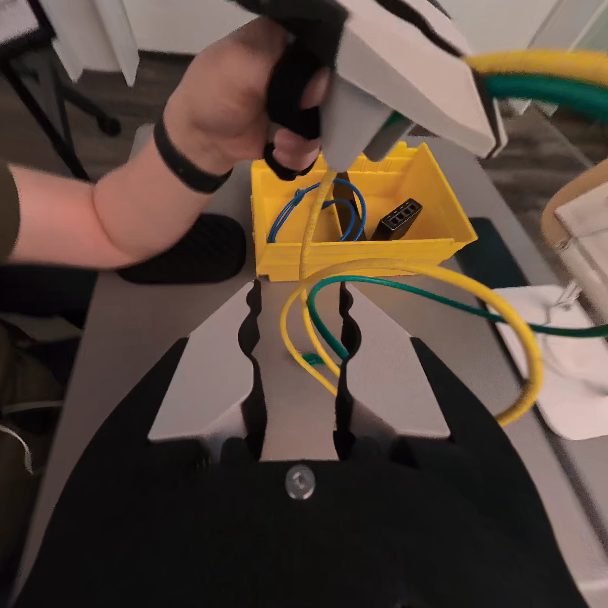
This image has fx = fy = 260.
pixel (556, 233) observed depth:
31.3 cm.
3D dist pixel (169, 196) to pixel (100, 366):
22.3 cm.
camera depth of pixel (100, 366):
31.1 cm.
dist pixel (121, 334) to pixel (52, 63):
147.6 cm.
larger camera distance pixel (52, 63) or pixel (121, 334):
Pixel (52, 63).
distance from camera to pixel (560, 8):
206.0 cm.
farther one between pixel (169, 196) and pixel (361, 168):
Pixel (361, 168).
